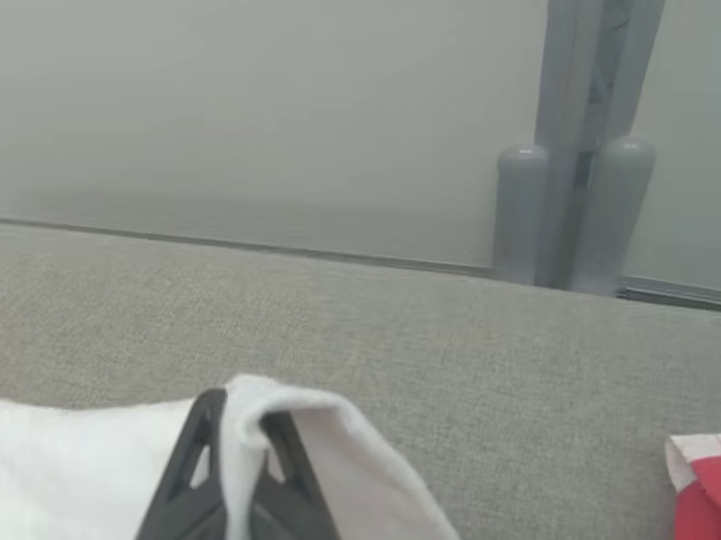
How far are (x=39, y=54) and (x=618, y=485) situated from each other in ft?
2.030

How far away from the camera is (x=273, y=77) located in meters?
0.547

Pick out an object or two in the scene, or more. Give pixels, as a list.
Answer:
- white sleeve (30, 498)

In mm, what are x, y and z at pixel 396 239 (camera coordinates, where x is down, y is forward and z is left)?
(-32, 682, -35)

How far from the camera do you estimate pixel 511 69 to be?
497 millimetres

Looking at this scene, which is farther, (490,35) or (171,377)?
(490,35)

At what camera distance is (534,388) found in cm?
28.0

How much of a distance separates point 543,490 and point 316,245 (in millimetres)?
496

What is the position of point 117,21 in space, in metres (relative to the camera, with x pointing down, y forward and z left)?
(-0.227, 0.533, 0.218)

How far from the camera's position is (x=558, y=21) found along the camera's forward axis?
1.515 feet

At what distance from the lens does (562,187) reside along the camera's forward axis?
58.1cm

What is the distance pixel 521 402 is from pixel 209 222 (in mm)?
536

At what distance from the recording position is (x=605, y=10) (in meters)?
0.452

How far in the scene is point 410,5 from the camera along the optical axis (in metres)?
0.469

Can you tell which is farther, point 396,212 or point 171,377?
point 396,212

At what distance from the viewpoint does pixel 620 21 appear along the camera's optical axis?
456 millimetres

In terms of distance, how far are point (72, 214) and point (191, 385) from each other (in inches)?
24.28

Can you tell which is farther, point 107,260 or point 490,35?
point 490,35
